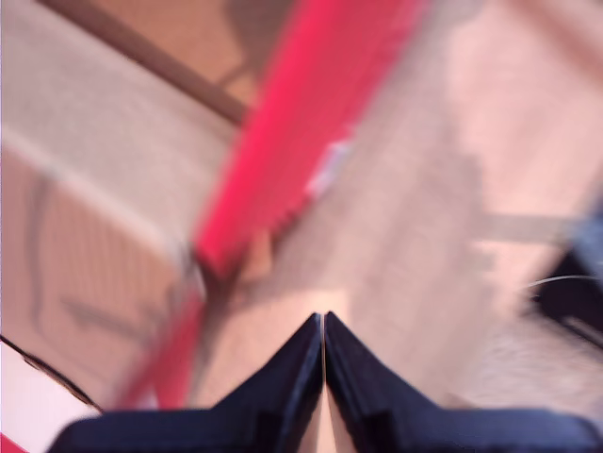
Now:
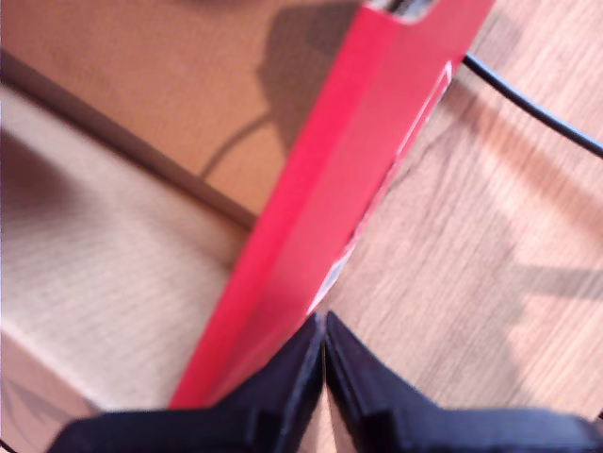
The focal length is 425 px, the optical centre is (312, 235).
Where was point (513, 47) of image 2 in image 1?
out of view
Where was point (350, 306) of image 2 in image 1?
[334, 161]
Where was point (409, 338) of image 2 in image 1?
[390, 188]
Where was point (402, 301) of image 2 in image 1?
[384, 152]
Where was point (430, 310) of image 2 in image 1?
[411, 158]
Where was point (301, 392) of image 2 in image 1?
on the gripper
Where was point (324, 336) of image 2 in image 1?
on the gripper
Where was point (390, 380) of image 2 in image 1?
on the gripper
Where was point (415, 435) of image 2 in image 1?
on the gripper
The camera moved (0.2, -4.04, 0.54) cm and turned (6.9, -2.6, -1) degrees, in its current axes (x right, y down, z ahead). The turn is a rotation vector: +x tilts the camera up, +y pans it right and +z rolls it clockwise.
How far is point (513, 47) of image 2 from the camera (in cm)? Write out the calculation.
Match in image 1: out of view, so can't triangulate
Estimated depth ≈ 15.6 cm
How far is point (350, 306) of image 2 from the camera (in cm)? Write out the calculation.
Match in image 1: (334, 161)
Lens distortion: small
Without the rotation = (334, 161) rotated by (-6.9, 2.6, 1) degrees = (354, 213)
Shift in y = 213 − 306 = -93 px
Pixels from centre = 213 − 235 = -22 px
Depth = (focal length × move down − pixels from centre × move ahead) / shift = (425 × (-4.04) − (-22) × 0.54) / (-93) = (-1717 − (-11.88)) / (-93) = -1705.12 / (-93) = 18.3 cm
